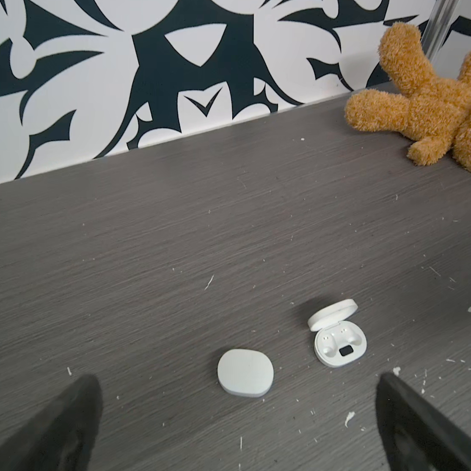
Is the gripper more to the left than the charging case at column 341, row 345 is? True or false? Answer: true
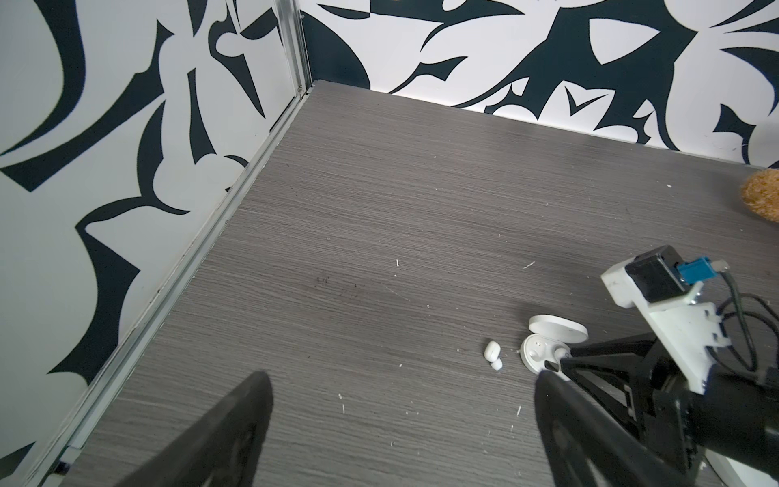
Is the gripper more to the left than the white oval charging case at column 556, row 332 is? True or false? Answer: true
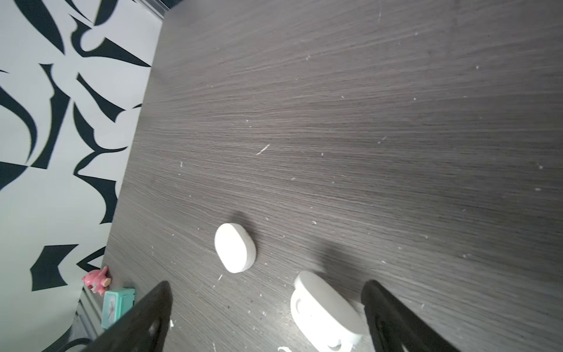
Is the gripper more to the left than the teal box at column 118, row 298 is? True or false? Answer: false
